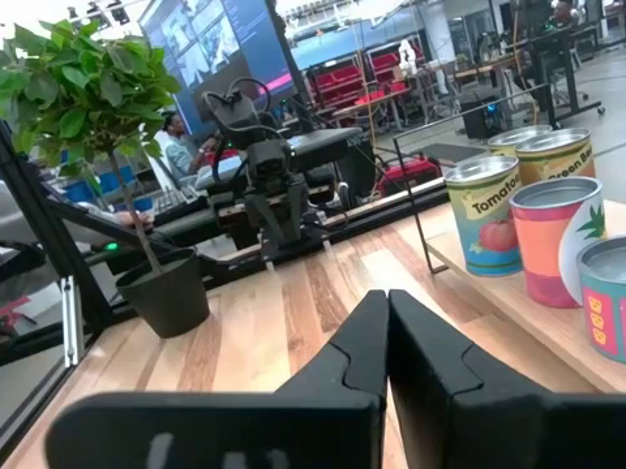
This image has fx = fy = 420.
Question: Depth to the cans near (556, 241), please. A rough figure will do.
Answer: 29 cm.

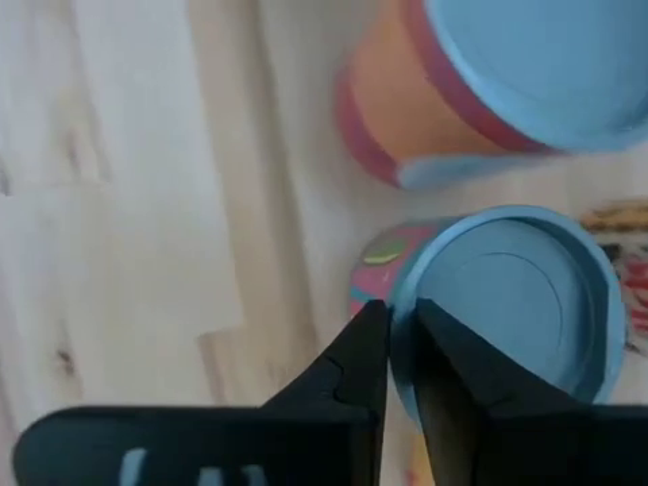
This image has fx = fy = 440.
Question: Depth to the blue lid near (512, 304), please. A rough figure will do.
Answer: 11 cm.

